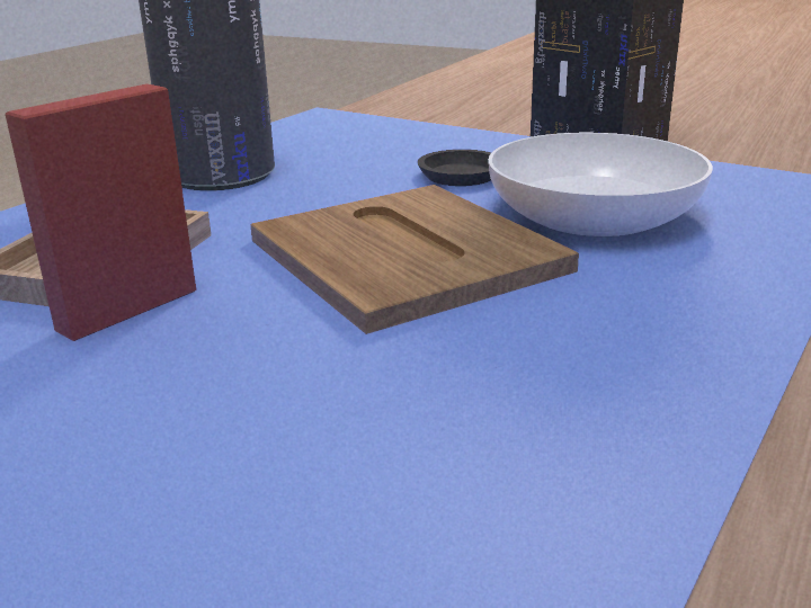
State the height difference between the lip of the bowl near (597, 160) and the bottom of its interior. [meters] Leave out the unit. 0.021
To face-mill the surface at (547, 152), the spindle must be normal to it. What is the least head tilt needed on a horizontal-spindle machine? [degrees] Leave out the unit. 21
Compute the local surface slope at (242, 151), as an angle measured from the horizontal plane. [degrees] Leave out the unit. 90
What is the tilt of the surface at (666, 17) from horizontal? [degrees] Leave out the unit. 90
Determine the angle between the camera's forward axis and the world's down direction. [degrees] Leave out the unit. 64
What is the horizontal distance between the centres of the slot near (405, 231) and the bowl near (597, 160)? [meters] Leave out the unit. 0.109
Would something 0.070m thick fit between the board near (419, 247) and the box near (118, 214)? No.
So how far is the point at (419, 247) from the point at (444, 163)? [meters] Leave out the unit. 0.142
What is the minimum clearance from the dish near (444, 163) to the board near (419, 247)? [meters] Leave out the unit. 0.022
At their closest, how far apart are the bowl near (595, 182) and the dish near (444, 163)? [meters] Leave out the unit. 0.019
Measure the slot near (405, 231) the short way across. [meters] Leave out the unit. 0.021
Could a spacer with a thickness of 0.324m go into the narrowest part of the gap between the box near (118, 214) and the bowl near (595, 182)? No.
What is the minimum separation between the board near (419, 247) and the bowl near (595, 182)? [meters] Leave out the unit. 0.008
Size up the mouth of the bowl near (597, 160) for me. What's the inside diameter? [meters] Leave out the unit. 0.108
